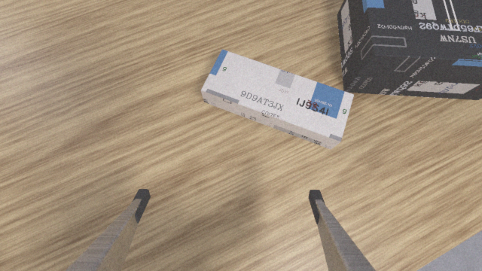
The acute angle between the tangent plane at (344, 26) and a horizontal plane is 90°.
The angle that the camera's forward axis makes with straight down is 19°.
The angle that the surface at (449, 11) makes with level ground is 0°.
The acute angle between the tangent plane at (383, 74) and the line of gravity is 0°.
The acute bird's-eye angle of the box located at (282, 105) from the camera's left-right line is 22°.
